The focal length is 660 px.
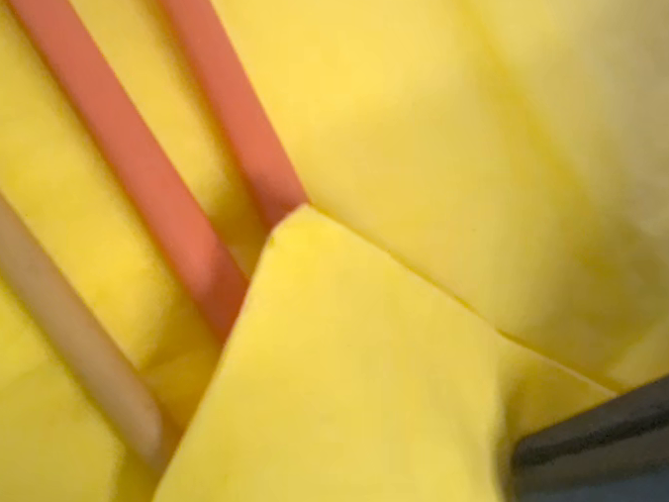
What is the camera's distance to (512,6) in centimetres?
13.2

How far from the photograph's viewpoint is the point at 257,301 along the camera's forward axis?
98 mm

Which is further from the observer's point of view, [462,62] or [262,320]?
[462,62]

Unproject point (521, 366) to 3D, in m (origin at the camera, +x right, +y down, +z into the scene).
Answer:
(0.032, 0.020, 0.126)

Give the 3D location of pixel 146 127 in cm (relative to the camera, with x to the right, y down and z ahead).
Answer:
(-2.8, -1.7, 9.8)

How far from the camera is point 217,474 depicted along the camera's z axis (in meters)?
0.093

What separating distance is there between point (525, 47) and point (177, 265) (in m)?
0.077

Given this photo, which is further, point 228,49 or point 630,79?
point 630,79

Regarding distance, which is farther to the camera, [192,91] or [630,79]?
[630,79]

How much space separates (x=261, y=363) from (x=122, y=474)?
25 millimetres

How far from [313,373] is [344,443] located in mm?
11

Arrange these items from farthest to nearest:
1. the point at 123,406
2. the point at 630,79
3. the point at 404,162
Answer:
the point at 630,79
the point at 404,162
the point at 123,406

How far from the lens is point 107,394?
0.091 m

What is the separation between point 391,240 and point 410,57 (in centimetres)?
3.0

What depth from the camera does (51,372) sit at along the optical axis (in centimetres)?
9.0

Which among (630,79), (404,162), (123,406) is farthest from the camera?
(630,79)

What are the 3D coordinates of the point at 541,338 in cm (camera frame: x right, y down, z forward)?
(3.7, 1.6, 13.0)

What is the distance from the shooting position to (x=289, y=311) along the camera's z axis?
0.100 metres

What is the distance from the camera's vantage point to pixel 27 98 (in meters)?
0.092

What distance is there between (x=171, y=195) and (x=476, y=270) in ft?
0.189

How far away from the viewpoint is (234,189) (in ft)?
0.344

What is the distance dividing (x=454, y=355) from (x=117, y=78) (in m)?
0.069

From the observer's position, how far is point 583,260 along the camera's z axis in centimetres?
13.5
